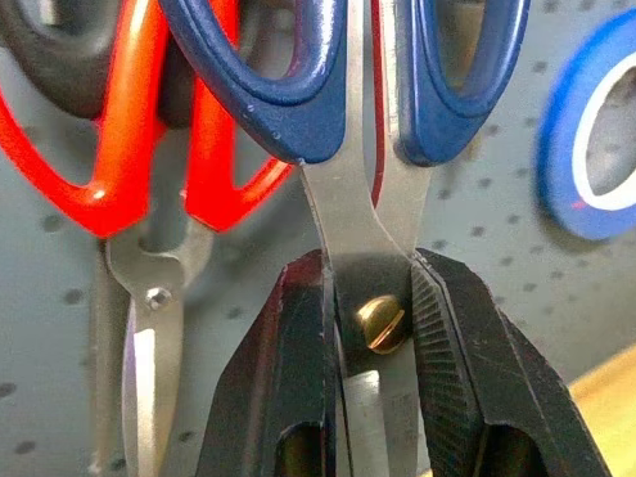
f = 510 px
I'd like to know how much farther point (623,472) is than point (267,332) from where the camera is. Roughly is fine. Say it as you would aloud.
Twenty-three centimetres
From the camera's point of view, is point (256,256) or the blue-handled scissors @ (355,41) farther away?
Point (256,256)
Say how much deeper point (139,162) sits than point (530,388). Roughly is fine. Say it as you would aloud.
Five centimetres
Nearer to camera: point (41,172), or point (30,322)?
Point (41,172)
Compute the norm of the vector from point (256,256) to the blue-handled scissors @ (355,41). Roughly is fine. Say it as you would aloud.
Eleven centimetres
